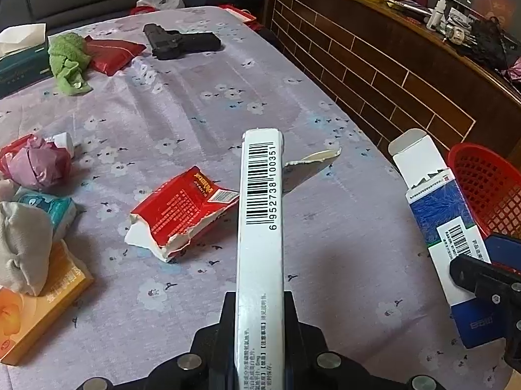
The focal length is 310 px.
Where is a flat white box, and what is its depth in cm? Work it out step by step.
Location: (259, 279)
Edge pixels: (235, 294), (284, 294)
Size in pixels = 284 - 235 = 49 px
True size ~ 1.4 cm
Depth = focal length * true size / size in pixels = 310 * 1.4 / 49 = 8.9 cm
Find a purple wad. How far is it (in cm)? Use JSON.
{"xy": [40, 164], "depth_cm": 22.2}
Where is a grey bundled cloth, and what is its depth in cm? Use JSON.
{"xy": [13, 252], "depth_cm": 15.0}
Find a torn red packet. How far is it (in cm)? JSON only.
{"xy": [181, 214], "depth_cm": 25.1}
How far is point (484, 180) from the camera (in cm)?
36.9
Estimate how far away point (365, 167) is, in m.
0.323
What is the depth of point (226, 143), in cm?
32.0
